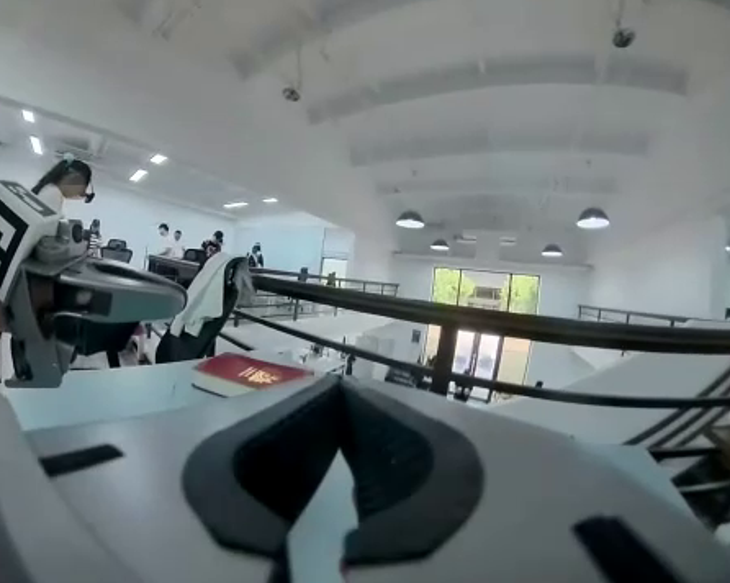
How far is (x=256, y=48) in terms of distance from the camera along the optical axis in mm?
1816

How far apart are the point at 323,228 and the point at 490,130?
385.4 centimetres

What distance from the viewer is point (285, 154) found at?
343.9 centimetres

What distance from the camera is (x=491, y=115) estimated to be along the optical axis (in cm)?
294.3

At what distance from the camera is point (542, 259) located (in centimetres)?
512.7

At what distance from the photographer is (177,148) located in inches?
84.63

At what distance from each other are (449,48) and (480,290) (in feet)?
16.11

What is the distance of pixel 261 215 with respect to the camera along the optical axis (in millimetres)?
5537

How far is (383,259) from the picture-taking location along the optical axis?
6.19 metres

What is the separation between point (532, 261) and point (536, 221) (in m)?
0.92

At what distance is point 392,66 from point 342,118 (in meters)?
1.26

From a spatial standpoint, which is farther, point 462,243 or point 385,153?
point 462,243

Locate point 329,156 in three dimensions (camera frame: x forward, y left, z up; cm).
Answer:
(415.3, 64.4, 252.3)

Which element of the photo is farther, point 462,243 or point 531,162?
point 462,243

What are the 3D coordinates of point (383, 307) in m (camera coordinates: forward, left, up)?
(0.904, -0.068, -0.058)

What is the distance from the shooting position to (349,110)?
3.06m

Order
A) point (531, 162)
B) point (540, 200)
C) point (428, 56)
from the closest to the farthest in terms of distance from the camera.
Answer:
1. point (428, 56)
2. point (531, 162)
3. point (540, 200)

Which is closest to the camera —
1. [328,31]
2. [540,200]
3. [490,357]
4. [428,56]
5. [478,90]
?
[328,31]

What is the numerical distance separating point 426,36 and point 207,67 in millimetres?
2605

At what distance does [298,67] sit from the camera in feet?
7.18

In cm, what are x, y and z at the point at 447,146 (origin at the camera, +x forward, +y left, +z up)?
(375.3, -148.4, 247.9)

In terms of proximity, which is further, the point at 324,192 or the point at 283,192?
the point at 324,192

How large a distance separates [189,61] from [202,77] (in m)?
0.26
